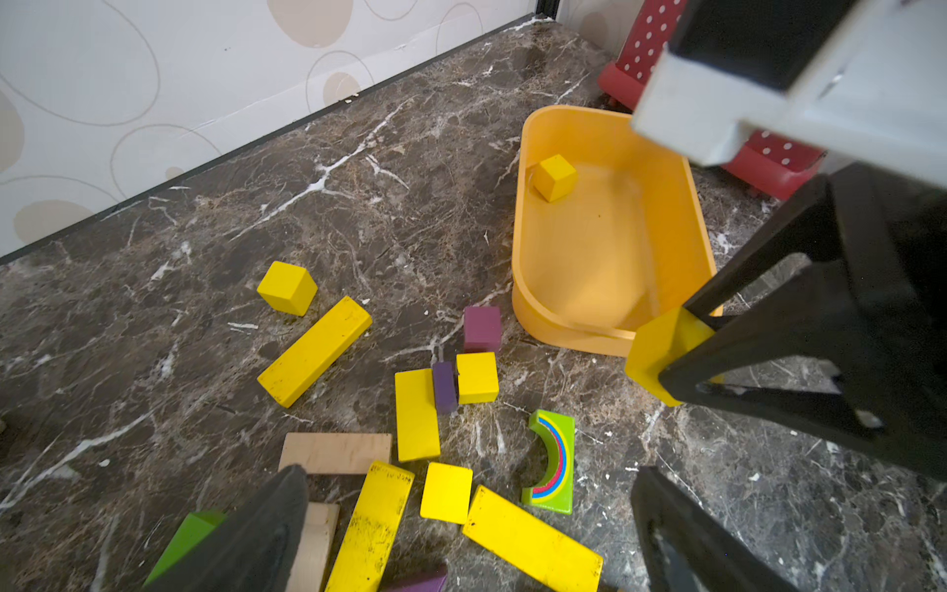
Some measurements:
Trading the positions of the yellow cube located at <287, 288> and the purple block located at <481, 317>, which of them, the purple block located at <481, 317> or the yellow cube located at <287, 288>, moves to the left?

The purple block.

Working right-to-left across the frame, which of the purple block located at <481, 317> and the yellow cube located at <287, 288> gets handled last, the yellow cube located at <287, 288> or the purple block located at <481, 317>?

The yellow cube.

